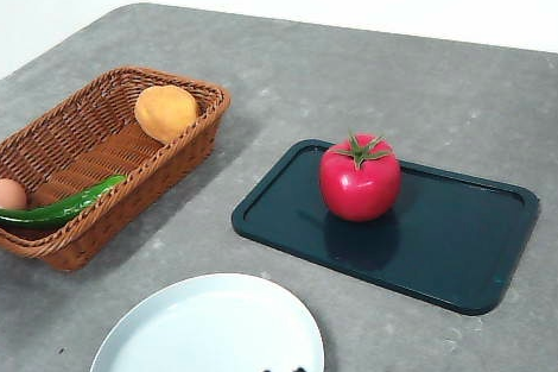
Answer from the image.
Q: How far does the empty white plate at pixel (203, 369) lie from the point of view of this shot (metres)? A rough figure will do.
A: 0.43m from the camera.
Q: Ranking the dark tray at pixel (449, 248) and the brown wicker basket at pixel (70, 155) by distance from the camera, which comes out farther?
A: Probably the brown wicker basket.
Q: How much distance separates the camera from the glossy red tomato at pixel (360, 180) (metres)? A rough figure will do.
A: Roughly 0.47m.
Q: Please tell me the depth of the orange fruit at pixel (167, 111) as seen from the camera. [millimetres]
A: I'd estimate 585mm.
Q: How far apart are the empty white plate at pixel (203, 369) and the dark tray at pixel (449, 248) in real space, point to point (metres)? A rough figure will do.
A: Straight line: 0.24m.
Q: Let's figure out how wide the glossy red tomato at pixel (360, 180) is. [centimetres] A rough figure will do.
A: I'd put it at 7cm.
